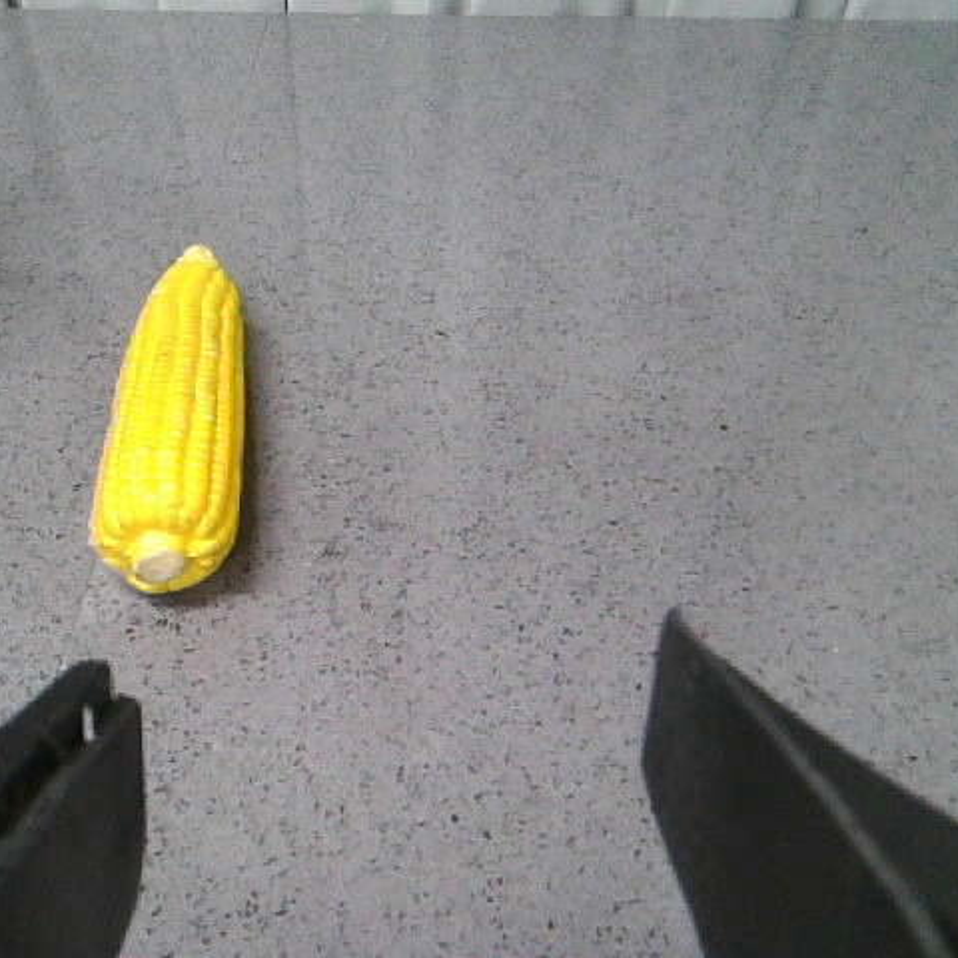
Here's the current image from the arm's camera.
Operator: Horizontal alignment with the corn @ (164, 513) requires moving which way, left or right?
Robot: left
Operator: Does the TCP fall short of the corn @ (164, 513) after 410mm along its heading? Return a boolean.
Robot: false
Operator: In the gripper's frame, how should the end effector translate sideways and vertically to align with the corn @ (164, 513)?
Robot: 69mm to the left, 55mm down
